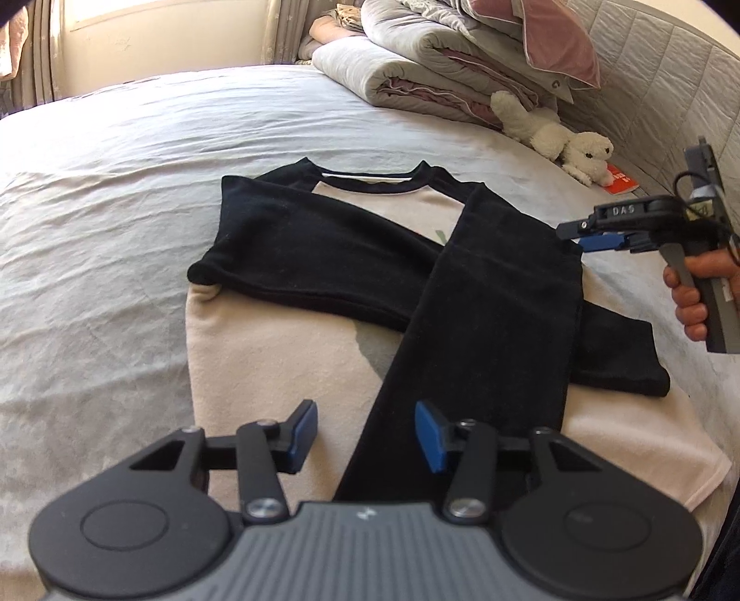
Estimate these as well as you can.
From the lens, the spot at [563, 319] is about 23.2 cm away.
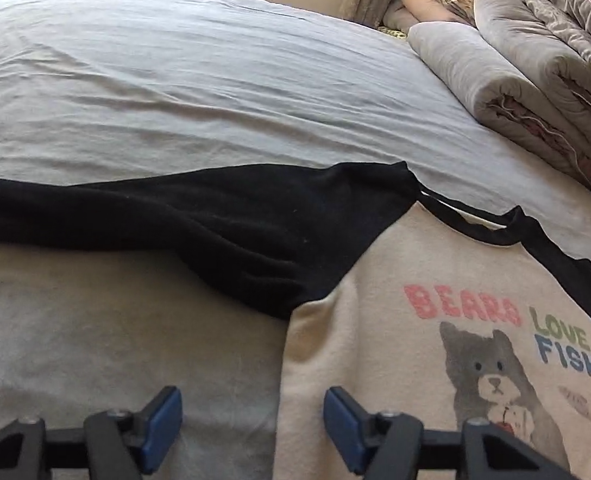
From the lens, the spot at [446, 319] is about 24.0 cm away.
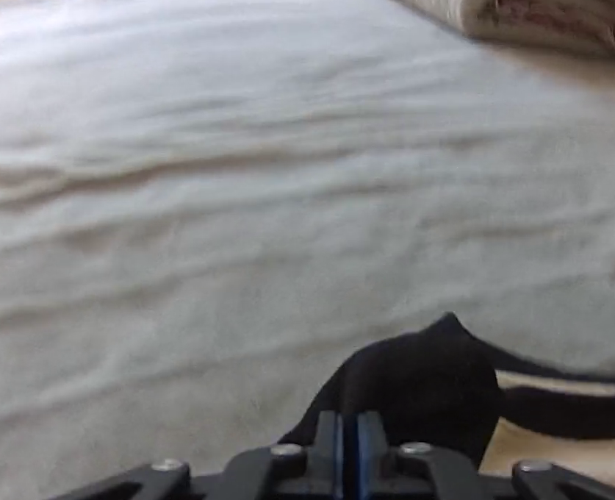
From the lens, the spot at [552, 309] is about 25.3 cm away.
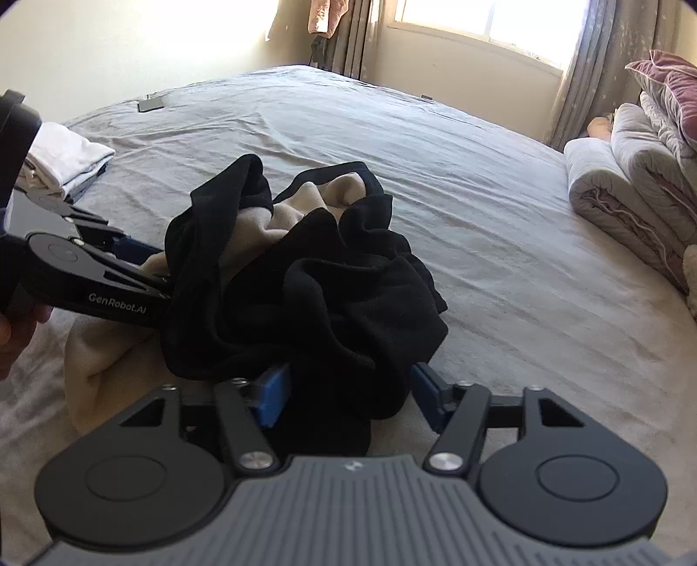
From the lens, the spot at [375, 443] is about 17.7 cm away.
